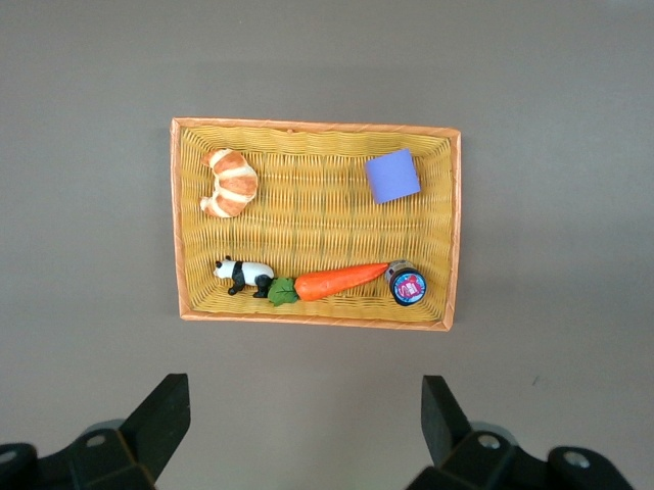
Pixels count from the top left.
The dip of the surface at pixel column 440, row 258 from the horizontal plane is 66°.
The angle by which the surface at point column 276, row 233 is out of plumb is 89°.
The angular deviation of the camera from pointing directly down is 7°.
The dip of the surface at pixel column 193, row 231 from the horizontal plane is 67°.
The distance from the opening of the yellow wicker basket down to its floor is 65mm.
